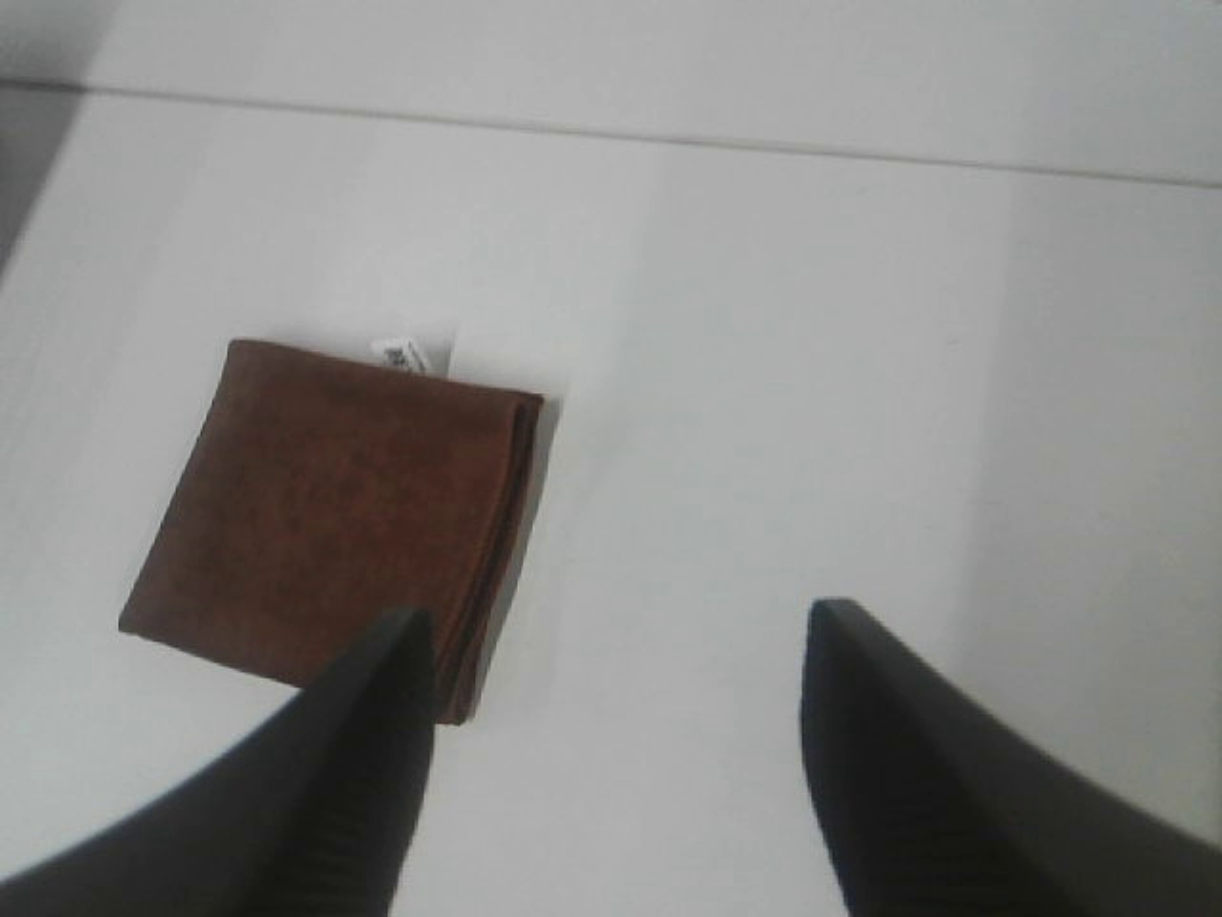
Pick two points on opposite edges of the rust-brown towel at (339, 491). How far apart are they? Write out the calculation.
Real size: about 13.7 cm
Opposite edges: (291, 682), (371, 368)
Size in the image = sqrt((371 - 291)^2 + (682 - 368)^2) = 324 px
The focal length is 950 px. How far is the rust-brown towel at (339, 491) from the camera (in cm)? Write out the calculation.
Distance = focal length * real size / size in the image = 950 * 13.7 / 324 = 40.2 cm
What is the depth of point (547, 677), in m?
0.387
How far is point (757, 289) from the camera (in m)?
0.421
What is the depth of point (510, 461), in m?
0.402
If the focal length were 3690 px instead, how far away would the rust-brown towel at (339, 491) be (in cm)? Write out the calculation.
Distance = focal length * real size / size in the image = 3690 * 13.7 / 324 = 156.0 cm
